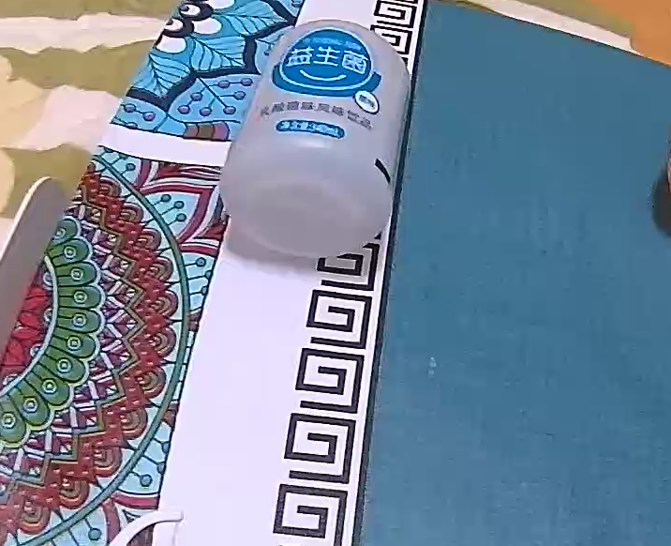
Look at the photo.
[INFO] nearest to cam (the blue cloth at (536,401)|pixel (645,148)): the blue cloth at (536,401)
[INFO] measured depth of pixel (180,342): 24.0 cm
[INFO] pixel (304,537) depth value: 20.4 cm
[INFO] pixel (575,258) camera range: 27.8 cm
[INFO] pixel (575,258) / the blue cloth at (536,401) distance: 7.2 cm
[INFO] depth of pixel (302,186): 22.8 cm
